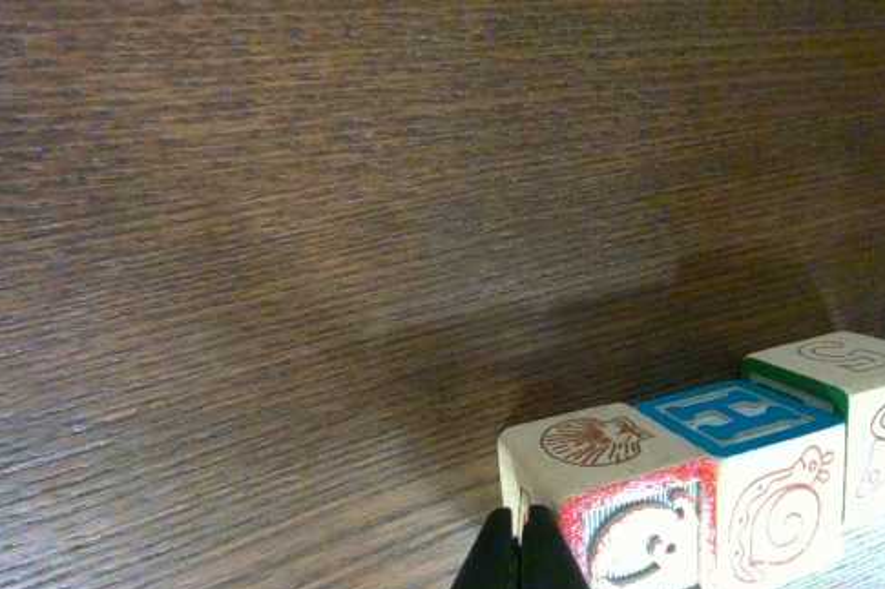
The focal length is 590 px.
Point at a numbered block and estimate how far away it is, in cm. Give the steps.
Position in the image: (772, 438)
Edges: (727, 384), (807, 574)
Apparent span = √((807 - 727)² + (574 - 384)²) = 206 px
Actual span ≈ 4.0 cm
Distance from the camera = focal length · actual span / apparent span = 590 · 4.0 / 206 = 11.5 cm
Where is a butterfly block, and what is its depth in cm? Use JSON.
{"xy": [874, 380], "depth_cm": 11.5}
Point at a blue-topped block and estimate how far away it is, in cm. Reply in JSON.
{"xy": [728, 416], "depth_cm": 11.7}
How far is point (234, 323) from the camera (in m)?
0.099
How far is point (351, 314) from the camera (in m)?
0.105
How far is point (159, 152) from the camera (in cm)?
9.1
